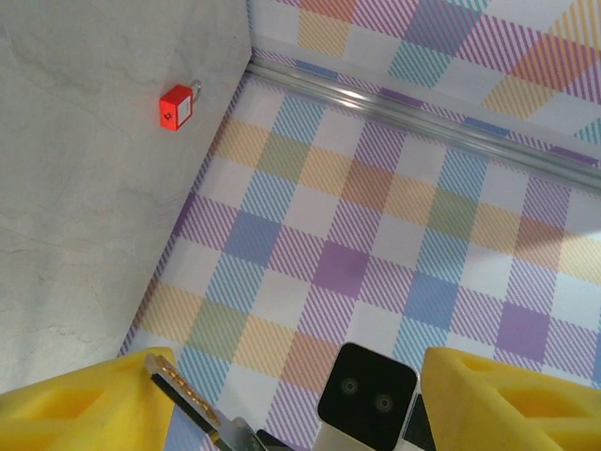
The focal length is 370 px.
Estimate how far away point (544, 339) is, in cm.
67.0
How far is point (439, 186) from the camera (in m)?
0.737
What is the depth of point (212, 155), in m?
0.732
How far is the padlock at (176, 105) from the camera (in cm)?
46.0
